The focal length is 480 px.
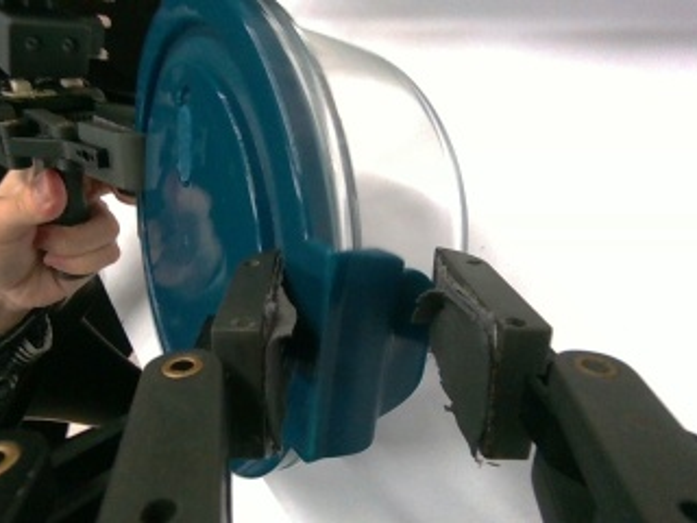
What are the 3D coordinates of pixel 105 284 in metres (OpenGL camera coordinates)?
(-0.198, -0.019, -0.373)

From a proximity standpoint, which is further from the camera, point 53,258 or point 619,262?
point 53,258

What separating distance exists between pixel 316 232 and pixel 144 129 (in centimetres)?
15.9

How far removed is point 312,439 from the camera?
89mm

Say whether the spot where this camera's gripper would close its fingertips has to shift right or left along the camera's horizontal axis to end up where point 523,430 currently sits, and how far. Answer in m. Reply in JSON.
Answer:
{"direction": "right", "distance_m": 0.025}

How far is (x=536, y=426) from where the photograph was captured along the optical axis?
7.0 cm

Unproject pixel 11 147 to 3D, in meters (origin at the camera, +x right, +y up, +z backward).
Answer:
(-0.155, 0.053, -0.206)

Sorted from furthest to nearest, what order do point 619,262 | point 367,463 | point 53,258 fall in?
point 53,258 > point 367,463 > point 619,262

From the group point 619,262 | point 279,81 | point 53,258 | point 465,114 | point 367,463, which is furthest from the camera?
point 53,258

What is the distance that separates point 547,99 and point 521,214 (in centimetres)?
5.1

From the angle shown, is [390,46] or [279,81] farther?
[390,46]

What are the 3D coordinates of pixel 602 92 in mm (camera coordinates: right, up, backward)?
(92, 62, -178)

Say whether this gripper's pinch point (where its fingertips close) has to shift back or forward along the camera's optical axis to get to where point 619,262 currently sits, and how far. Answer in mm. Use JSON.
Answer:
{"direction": "forward", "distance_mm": 40}

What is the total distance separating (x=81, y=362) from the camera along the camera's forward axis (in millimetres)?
441

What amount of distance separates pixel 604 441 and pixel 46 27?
0.908ft

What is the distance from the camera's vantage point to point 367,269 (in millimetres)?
83

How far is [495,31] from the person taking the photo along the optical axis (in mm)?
223

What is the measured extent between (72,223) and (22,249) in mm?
30

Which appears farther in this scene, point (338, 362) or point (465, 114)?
point (465, 114)

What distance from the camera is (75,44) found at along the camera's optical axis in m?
0.234

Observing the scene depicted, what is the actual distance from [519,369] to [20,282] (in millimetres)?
302

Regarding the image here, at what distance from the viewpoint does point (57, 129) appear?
205mm

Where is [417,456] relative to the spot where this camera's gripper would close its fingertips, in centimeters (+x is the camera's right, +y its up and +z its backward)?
(2.3, -6.2, -5.5)

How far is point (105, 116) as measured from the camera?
241 mm

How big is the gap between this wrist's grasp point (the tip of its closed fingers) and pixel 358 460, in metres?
0.098

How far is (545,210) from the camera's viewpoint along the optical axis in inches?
6.86

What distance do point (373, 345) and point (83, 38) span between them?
9.54 inches
